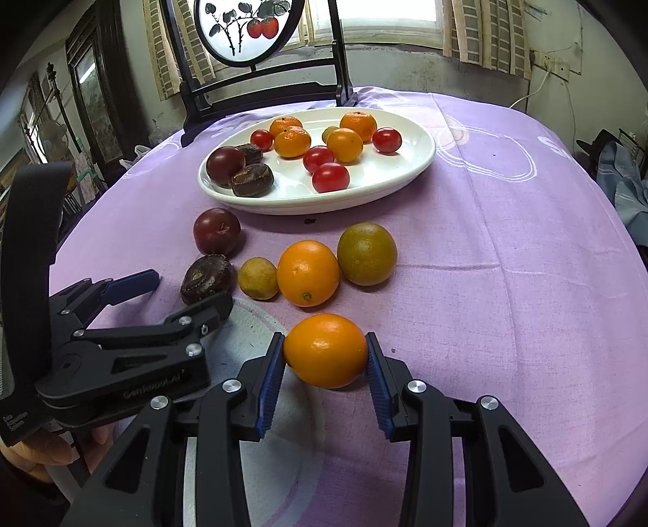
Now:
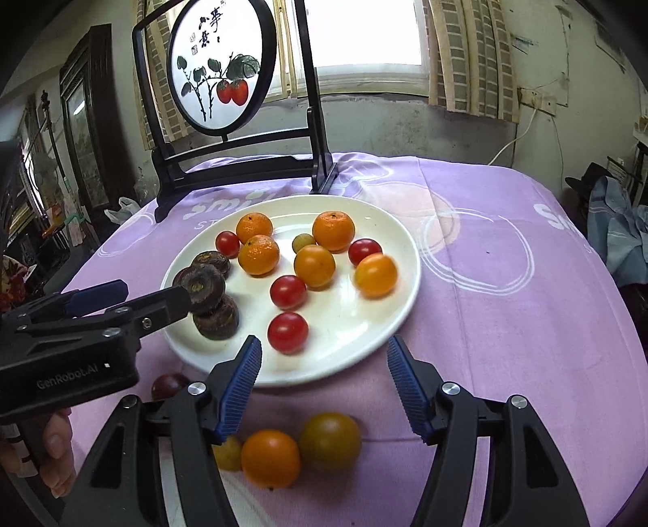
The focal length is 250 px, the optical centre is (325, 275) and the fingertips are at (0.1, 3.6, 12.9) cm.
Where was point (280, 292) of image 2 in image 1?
[312, 157]
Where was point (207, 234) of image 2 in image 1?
[241, 134]
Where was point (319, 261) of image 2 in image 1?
[350, 139]
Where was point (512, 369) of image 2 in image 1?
[523, 229]
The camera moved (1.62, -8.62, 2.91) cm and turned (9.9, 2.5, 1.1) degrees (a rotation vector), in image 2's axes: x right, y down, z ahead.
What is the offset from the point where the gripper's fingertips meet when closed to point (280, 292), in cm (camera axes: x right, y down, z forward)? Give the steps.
Match in image 1: (312, 157)
Lens distortion: too large to triangulate
Depth ≈ 20.2 cm
Right of the camera = (x − centre x) × depth ÷ focal length = (280 − 325) × 20.2 ÷ 250 = -3.6 cm
Down from the camera = (y − centre y) × depth ÷ focal length = (292 − 275) × 20.2 ÷ 250 = 1.4 cm
Offset = (right, down, depth) − fingertips = (-3.6, 1.4, 20.2) − (0.1, 3.6, 12.9) = (-3.7, -2.2, 7.3) cm
Between the fingers? no
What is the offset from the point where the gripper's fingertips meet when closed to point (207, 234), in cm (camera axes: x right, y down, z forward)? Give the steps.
Match in image 1: (241, 134)
Lens distortion: too large to triangulate
Depth ≈ 28.6 cm
Right of the camera ≈ -14.8 cm
Down from the camera ≈ -5.2 cm
Offset = (right, down, depth) − fingertips = (-14.8, -5.2, 28.6) − (0.1, 3.6, 12.9) = (-14.9, -8.8, 15.7) cm
Between the fingers? no
